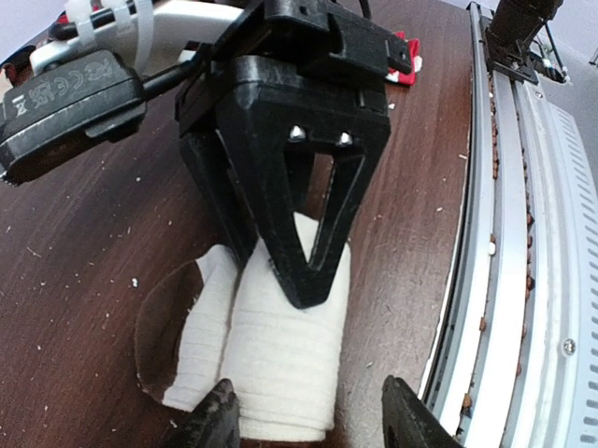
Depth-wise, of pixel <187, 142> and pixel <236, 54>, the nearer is pixel <236, 54>.
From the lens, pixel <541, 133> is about twenty-three centimetres away.
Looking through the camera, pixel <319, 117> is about ten centimetres away.
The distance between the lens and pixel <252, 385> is ten centimetres.
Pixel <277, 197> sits ten centimetres from the camera.
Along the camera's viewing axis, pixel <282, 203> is ten centimetres out.
